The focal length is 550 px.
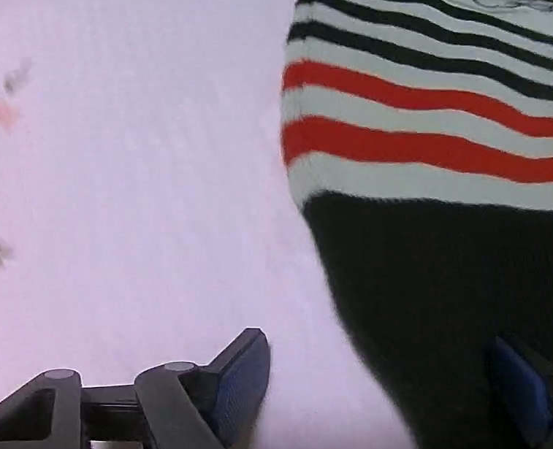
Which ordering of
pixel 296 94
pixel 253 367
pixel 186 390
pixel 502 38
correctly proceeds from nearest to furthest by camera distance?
pixel 186 390
pixel 253 367
pixel 296 94
pixel 502 38

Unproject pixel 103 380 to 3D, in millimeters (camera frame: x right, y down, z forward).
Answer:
(-49, 42, 141)

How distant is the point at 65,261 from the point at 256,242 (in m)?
0.06

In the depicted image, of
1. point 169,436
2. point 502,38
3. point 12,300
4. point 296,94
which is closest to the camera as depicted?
point 169,436

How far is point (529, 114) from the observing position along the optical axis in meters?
0.22

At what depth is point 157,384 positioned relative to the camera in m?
0.10

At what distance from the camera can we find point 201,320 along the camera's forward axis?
6.15 inches

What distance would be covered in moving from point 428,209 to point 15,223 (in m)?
0.14

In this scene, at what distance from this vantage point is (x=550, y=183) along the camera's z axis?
197mm

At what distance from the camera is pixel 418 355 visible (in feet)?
0.50

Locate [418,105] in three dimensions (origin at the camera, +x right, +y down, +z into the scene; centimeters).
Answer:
(5.8, -5.0, 21.8)

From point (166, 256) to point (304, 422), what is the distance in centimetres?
6.6

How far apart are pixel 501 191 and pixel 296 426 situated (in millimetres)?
116

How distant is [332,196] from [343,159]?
0.02 metres

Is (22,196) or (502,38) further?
(502,38)

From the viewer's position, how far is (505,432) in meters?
0.14

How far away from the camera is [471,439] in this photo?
0.446 feet

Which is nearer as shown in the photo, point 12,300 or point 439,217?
point 12,300

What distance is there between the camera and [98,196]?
0.593 ft

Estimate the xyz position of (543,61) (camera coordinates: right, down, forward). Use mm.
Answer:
(142, -89, 260)

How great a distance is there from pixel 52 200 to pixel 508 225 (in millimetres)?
161

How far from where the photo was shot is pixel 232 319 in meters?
0.16

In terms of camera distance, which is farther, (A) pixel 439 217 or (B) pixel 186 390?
(A) pixel 439 217
